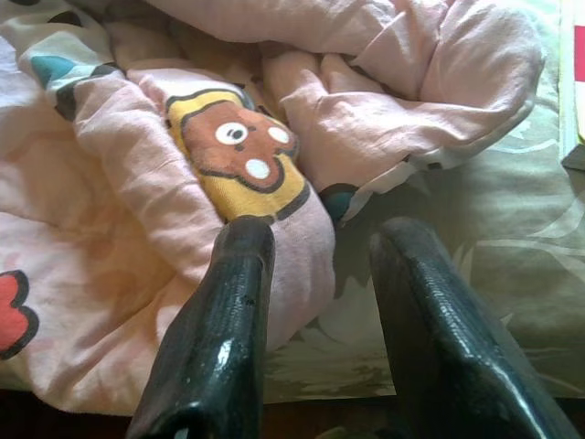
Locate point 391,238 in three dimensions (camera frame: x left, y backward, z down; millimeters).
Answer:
(-22, -85, 4)

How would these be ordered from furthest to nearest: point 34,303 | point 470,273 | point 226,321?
point 470,273, point 34,303, point 226,321

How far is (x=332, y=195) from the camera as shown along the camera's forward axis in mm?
157

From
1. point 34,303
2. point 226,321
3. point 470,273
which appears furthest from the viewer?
point 470,273

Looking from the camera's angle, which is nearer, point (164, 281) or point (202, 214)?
point (202, 214)

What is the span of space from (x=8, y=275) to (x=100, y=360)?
0.061m

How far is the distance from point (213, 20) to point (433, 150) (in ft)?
0.436

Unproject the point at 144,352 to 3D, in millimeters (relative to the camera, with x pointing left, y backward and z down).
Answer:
(61, -149, 53)

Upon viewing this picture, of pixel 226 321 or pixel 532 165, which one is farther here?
pixel 532 165

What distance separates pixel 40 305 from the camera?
0.530 feet

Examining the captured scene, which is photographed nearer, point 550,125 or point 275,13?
point 275,13

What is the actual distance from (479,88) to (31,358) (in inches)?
8.64

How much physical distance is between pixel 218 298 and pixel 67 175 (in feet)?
0.591

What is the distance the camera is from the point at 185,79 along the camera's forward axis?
173mm

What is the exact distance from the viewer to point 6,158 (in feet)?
0.681

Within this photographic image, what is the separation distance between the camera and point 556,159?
216mm

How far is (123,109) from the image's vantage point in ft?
0.493

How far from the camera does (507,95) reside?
14.9 centimetres

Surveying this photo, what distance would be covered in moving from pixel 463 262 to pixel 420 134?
0.289 feet

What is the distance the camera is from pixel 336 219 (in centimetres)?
16.1

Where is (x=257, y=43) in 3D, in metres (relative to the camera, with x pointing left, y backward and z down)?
(0.022, -0.217, -0.107)

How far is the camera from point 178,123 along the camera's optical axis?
145 mm

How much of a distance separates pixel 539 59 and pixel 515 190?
0.081 m
